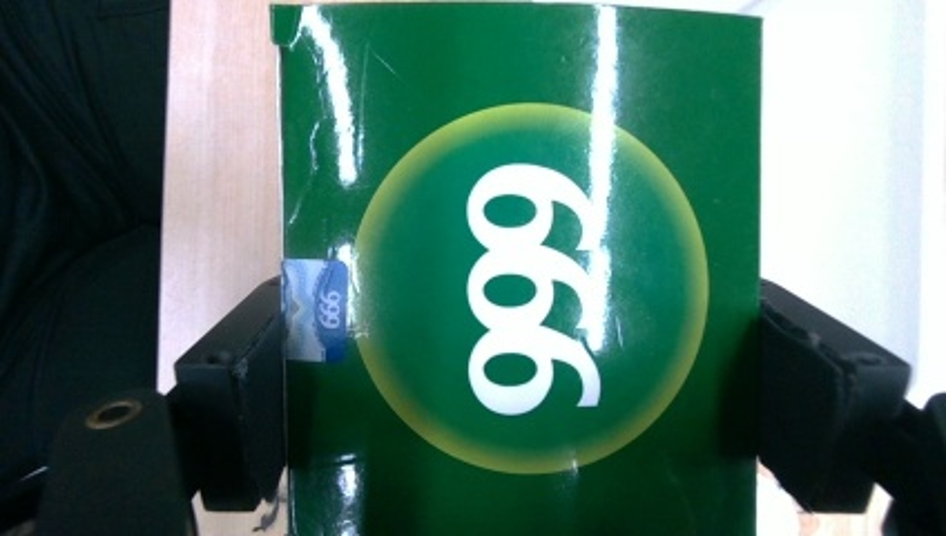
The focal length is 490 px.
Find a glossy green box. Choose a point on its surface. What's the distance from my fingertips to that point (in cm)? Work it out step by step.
Where the fingertips would meet: at (510, 296), depth ≈ 11.2 cm
Glossy green box: at (520, 139), depth ≈ 7.5 cm
Forward = object depth - fingertip depth = 7.5 - 11.2 = -3.7 cm
Right of the fingertips ≈ -0.1 cm
Down from the fingertips ≈ -2.6 cm
Straight-line distance = √(forward² + right² + down²) = √((-3.7)² + (-0.1)² + (-2.6)²) = 4.5 cm
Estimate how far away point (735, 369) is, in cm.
7.9
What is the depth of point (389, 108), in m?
0.074
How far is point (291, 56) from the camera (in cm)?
7.4
